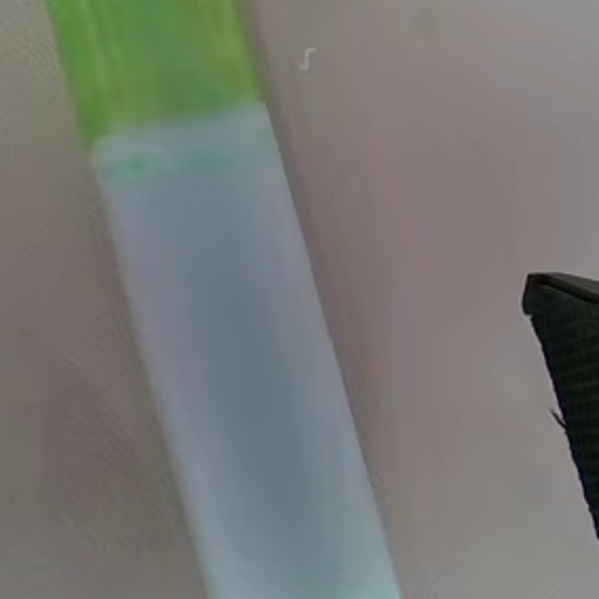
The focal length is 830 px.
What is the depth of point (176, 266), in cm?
11.8
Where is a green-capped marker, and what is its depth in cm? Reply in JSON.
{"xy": [150, 34], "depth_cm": 12.0}
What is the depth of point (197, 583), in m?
0.119
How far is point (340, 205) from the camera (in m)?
0.134
